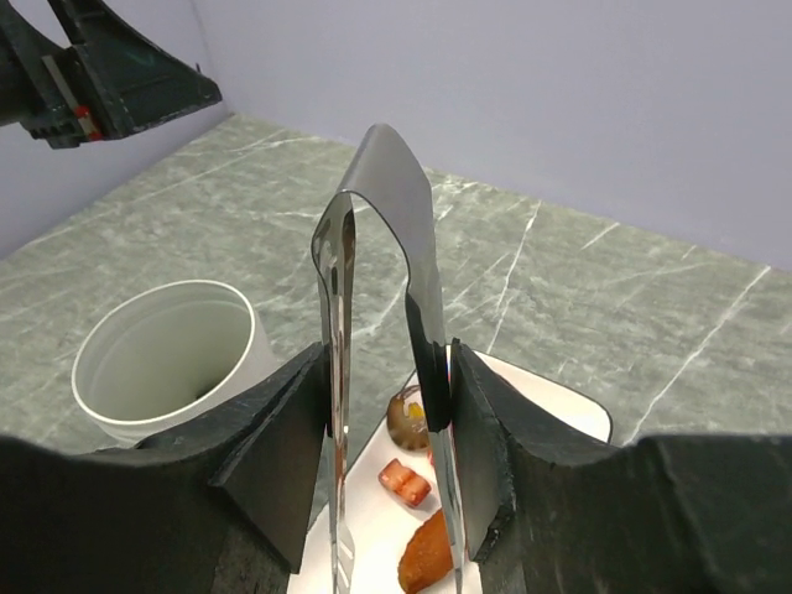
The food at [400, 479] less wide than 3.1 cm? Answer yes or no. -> Yes
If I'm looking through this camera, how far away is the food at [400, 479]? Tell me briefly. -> Seen from the camera, the food at [400, 479] lies at a depth of 34.0 cm.
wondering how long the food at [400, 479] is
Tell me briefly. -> The object referred to as the food at [400, 479] is roughly 3.4 cm long.
